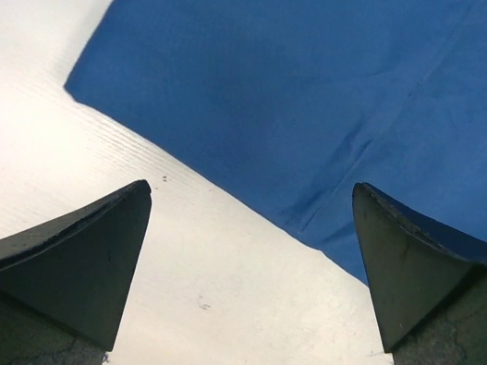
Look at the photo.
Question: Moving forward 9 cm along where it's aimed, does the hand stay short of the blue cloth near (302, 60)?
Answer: Yep.

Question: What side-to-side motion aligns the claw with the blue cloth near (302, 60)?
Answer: 3.2 cm right.

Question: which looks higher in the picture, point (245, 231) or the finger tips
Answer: The finger tips.

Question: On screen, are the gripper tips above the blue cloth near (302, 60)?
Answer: Nope.

